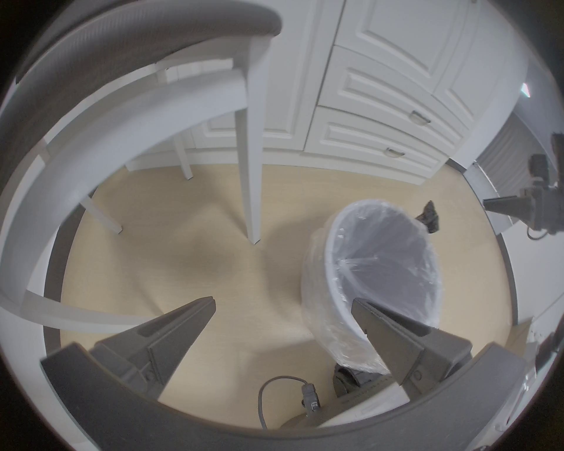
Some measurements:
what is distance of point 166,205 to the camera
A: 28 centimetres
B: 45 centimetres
B
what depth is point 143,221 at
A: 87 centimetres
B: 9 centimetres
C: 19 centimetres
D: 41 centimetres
D
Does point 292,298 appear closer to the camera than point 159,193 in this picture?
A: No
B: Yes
B
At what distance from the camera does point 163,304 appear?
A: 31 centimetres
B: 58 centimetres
A
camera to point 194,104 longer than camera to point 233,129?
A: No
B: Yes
A
